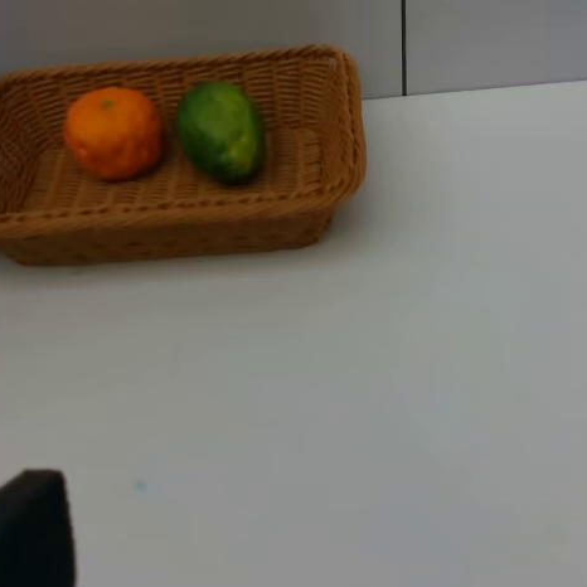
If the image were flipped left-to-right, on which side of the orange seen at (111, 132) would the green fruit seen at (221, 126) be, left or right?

left

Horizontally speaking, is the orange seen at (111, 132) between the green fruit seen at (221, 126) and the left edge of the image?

yes

